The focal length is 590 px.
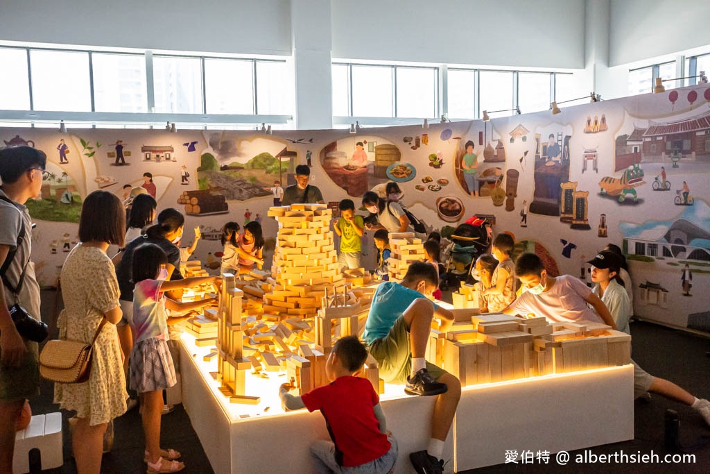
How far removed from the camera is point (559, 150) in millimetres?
9039

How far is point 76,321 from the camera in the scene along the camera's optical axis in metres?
3.18

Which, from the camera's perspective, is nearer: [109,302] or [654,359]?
[109,302]

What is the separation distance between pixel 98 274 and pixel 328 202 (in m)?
7.65

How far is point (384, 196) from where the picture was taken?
1058 centimetres

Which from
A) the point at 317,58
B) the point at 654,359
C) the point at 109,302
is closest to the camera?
the point at 109,302

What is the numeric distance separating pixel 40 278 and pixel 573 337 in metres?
8.08

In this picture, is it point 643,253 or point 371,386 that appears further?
point 643,253

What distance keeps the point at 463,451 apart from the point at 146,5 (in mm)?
11937

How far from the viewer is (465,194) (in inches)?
412

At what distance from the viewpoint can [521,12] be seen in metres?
15.5

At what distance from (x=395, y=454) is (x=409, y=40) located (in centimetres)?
1294

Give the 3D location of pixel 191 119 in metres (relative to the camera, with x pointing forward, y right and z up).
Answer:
(13.51, -3.72, 2.68)

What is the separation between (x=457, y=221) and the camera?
10.6 meters

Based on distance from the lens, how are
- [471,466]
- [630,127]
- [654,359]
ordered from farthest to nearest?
[630,127] → [654,359] → [471,466]

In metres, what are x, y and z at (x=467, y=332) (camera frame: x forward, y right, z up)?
(4.02, 0.76, -0.65)

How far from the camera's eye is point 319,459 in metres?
3.36

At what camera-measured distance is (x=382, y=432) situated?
3.22 metres

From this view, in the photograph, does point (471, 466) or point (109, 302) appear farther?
point (471, 466)

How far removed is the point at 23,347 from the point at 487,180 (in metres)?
8.26

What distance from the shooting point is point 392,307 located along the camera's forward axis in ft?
13.0

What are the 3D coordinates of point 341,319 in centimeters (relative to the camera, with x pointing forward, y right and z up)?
(390, -9, -54)

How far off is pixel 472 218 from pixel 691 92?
403 cm
